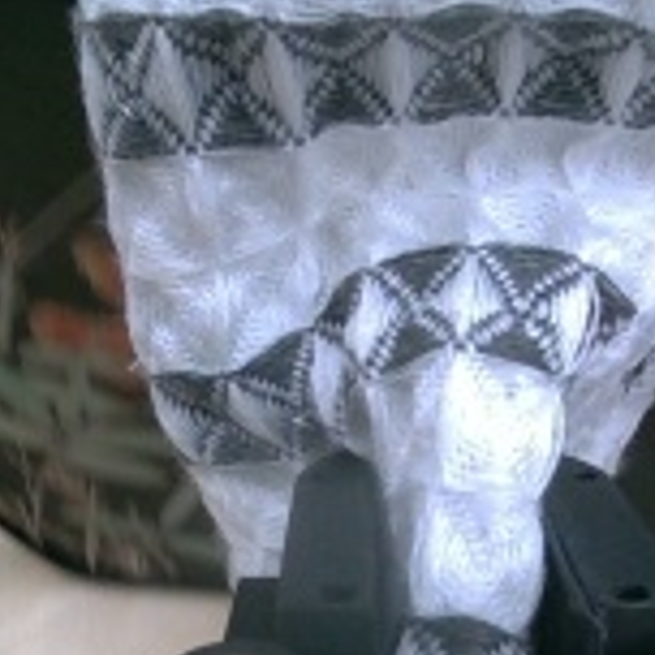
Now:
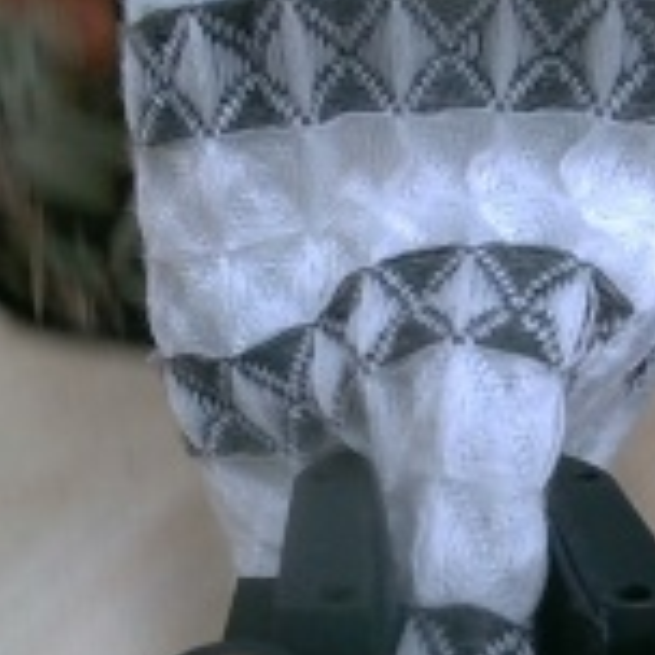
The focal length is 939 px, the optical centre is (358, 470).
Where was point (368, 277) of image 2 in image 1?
moved
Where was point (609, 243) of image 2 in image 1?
moved
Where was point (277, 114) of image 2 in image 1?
moved
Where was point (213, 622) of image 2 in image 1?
out of view
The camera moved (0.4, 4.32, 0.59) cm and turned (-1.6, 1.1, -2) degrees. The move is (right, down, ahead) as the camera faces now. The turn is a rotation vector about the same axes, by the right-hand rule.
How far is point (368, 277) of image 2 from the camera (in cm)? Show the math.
Same point in image 1: it moved, so can't triangulate
Estimated depth ≈ 8.3 cm
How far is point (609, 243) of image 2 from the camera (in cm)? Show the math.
Same point in image 1: it moved, so can't triangulate
Estimated depth ≈ 8.6 cm
